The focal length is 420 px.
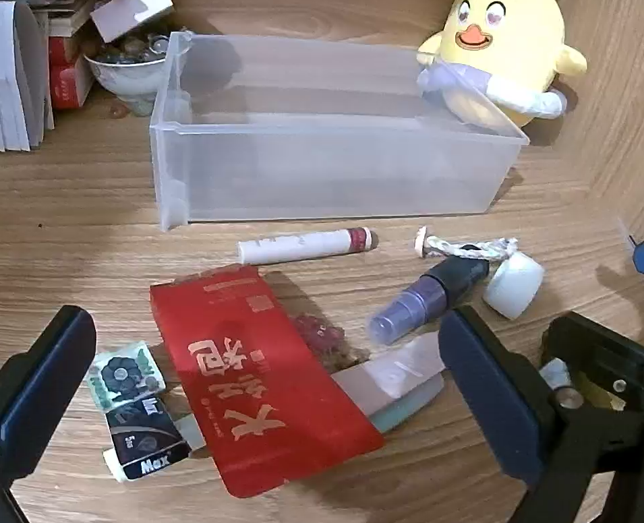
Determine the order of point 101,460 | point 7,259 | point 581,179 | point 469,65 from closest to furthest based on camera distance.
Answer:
point 101,460, point 7,259, point 469,65, point 581,179

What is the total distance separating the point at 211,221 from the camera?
0.26 meters

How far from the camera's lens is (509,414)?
0.08 metres

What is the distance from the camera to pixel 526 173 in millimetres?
382

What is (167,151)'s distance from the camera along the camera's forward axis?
0.21 metres

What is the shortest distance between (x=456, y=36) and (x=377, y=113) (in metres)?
0.12

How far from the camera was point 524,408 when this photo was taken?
2.85 inches

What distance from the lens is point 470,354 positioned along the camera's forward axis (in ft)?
0.32

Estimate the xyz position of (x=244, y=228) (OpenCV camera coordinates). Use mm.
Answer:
(-50, -21, 265)

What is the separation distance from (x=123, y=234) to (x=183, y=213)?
4.1 centimetres

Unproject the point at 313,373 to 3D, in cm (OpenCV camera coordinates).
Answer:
(-0.2, 4.4, 16.0)

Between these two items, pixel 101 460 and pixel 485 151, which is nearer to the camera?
pixel 101 460

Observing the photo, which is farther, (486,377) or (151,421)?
(151,421)

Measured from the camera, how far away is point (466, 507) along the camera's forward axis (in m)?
0.17

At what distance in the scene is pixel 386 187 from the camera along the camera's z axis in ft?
0.89

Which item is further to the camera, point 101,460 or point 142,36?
point 142,36

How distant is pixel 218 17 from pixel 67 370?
1.346 ft

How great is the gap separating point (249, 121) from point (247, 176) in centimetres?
14.1

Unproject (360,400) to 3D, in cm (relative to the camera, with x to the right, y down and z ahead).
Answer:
(1.8, 6.2, 17.7)

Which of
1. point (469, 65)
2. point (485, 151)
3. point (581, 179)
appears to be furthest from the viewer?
point (581, 179)

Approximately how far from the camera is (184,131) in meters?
0.20

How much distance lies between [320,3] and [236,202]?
0.945ft

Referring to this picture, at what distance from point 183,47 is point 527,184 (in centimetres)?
34.3
